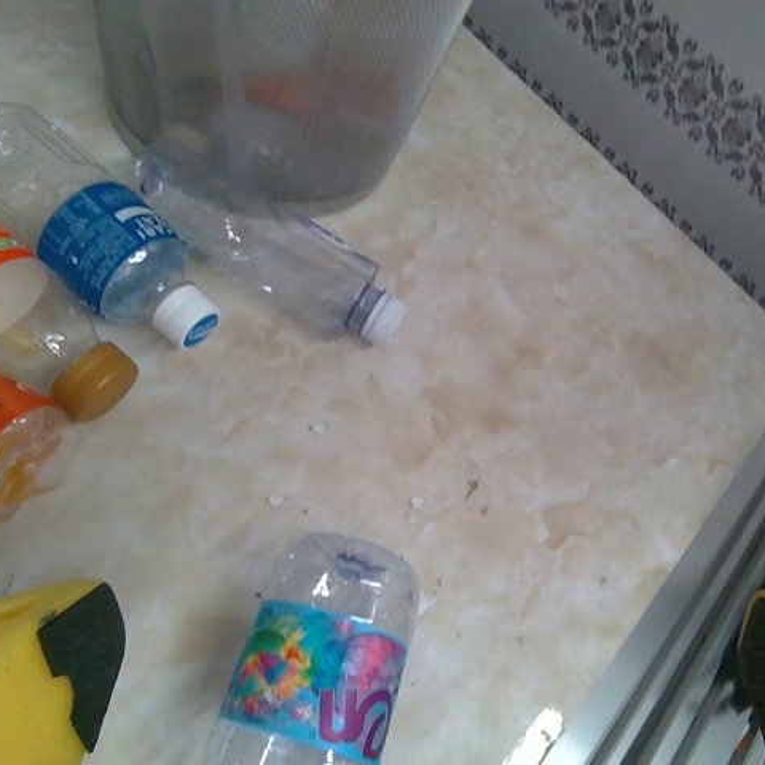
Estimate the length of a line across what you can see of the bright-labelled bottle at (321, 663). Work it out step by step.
Actual size ~ 6.4 cm
Edges: (248, 643), (399, 684)
Size in pixels = sqrt((399 - 248)**2 + (684 - 643)**2) = 156 px
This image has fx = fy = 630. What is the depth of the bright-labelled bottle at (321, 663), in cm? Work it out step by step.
Distance = focal length * actual size / size in pixels = 630 * 6.4 / 156 = 25.8 cm
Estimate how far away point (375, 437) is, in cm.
38.2
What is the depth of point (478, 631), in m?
0.344
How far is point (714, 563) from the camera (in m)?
0.427
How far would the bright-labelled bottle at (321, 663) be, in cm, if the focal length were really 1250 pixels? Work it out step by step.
Distance = focal length * actual size / size in pixels = 1250 * 6.4 / 156 = 51.3 cm
